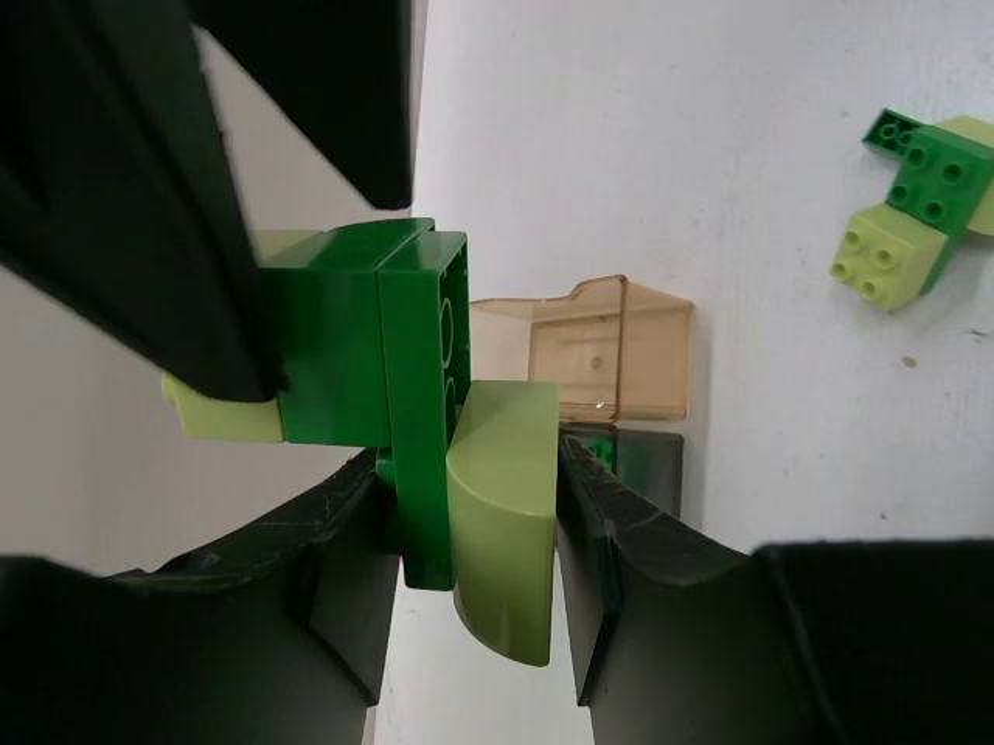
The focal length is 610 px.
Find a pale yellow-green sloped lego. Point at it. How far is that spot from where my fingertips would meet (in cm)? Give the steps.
Where the fingertips would meet: at (477, 447), depth ≈ 14.9 cm
Pale yellow-green sloped lego: at (502, 450), depth ≈ 10.8 cm
Ahead = object depth − fingertip depth = 10.8 − 14.9 = -4.1 cm
Right of the fingertips ≈ 0.6 cm
Down from the fingertips ≈ -0.4 cm
Distance = √(ahead² + right² + down²) = √((-4.1)² + 0.6² + (-0.4)²) = 4.2 cm
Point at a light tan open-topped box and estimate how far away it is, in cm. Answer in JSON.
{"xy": [587, 326], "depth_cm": 43.2}
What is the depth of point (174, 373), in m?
0.087
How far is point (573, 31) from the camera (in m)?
0.474
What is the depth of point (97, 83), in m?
0.062
